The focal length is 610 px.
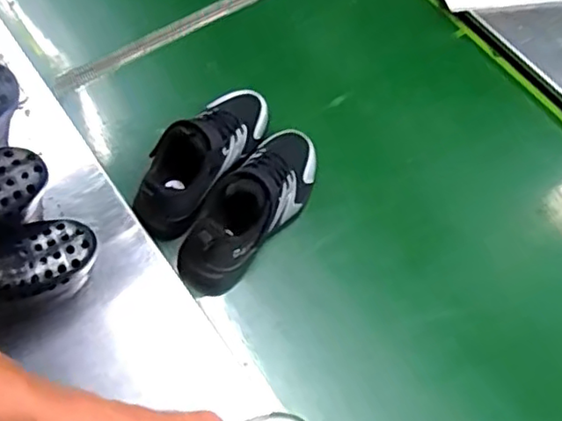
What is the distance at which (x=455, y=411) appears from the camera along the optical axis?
67.1 centimetres

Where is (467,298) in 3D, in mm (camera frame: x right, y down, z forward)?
(203, 96, 731)

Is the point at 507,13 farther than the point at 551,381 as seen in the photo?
Yes

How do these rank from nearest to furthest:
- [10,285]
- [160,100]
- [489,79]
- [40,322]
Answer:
[10,285] → [40,322] → [160,100] → [489,79]

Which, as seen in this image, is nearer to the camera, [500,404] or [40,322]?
[40,322]

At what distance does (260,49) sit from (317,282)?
326mm

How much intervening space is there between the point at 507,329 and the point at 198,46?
506 millimetres

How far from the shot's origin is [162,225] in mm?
678

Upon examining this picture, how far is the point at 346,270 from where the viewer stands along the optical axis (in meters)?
0.723

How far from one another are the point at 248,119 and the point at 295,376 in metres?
0.294

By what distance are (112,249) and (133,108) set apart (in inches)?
8.02

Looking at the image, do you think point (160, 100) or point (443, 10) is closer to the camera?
point (160, 100)

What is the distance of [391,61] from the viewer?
874 mm

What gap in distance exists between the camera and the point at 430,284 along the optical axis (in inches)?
28.92

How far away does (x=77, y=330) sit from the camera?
61.3cm

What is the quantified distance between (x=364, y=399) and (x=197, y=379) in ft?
0.577

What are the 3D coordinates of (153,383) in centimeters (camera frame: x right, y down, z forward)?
(-12.8, 17.1, 61.0)

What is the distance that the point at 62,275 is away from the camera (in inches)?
21.50

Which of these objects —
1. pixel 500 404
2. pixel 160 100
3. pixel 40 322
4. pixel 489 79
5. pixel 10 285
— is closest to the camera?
pixel 10 285

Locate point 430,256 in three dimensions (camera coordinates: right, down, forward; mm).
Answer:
(170, 51, 752)

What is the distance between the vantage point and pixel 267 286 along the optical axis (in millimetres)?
696

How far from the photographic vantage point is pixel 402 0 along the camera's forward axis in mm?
913

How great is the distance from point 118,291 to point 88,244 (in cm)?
9.5
